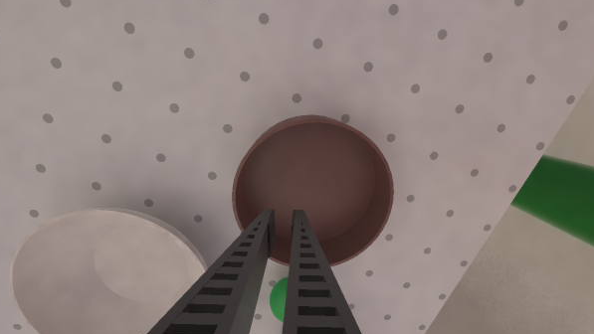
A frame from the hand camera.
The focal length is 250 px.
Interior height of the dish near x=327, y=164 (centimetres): 3.6
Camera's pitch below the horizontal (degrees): 74
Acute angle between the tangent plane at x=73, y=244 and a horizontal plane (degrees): 41
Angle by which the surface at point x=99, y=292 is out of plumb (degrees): 54
